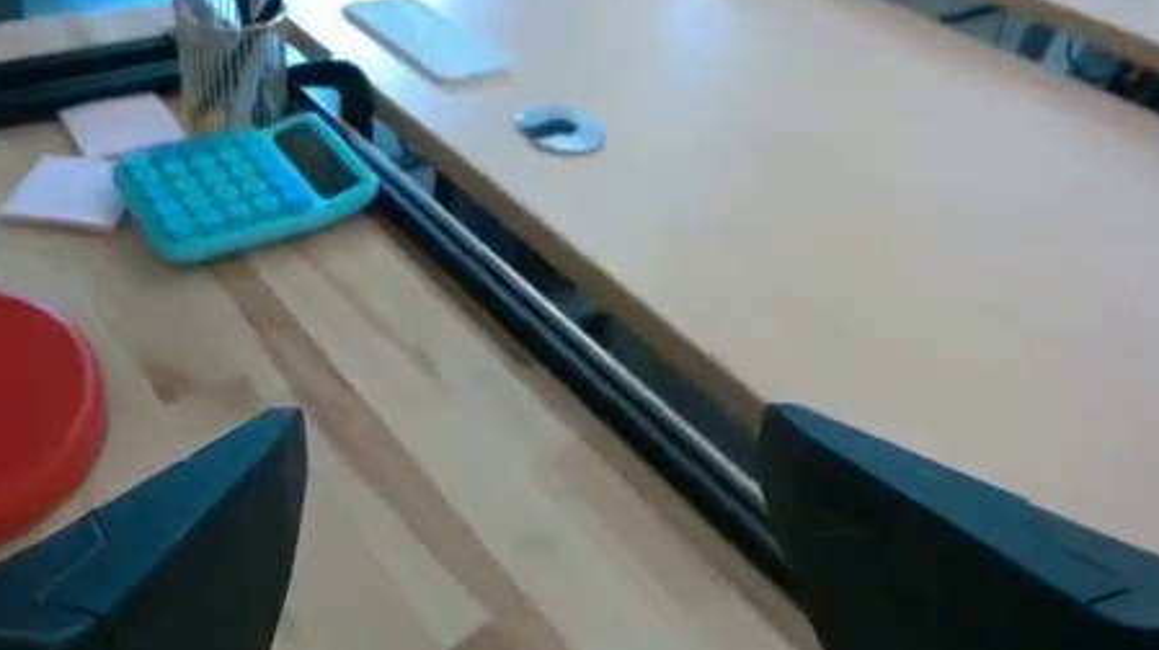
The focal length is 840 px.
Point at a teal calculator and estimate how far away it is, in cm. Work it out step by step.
Location: (228, 192)
Edge pixels: (134, 215), (359, 158)
Apparent size = √((359 - 134)² + (215 - 158)²) = 232 px
True size ≈ 15.9 cm
Depth = focal length × true size / apparent size = 840 × 15.9 / 232 = 57.6 cm
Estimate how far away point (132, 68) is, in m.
0.693
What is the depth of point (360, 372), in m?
0.475
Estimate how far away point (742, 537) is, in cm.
40.6
